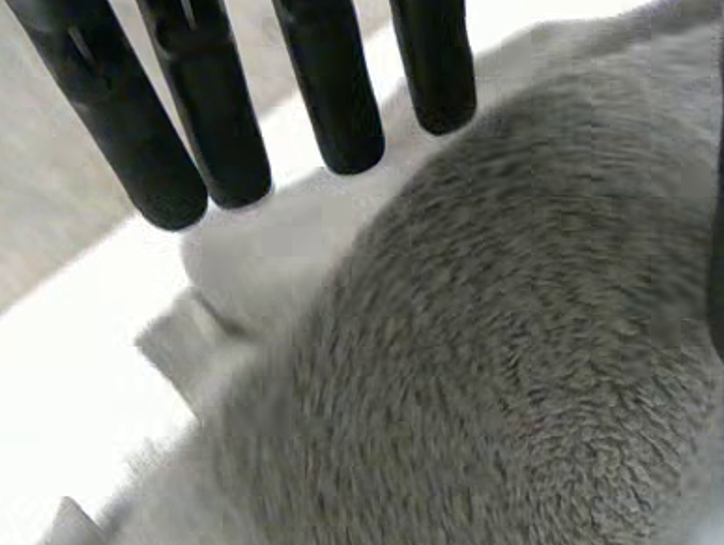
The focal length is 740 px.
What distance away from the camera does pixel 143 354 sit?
483 millimetres

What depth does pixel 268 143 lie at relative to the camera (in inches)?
27.06

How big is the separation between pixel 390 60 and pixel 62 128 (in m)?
0.302

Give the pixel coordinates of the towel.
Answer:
(485, 454)

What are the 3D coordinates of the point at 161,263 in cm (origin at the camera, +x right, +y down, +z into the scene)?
(-15.4, -0.7, 58.2)

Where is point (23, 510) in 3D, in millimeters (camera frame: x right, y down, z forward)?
(-183, 129, 407)

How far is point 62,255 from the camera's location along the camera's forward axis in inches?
26.21

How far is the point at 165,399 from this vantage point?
44.2 cm

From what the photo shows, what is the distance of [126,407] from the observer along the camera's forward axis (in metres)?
0.447

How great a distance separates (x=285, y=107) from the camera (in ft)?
2.428

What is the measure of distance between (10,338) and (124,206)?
15.9 cm

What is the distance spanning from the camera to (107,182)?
67.9 centimetres

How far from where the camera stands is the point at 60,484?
0.413 meters
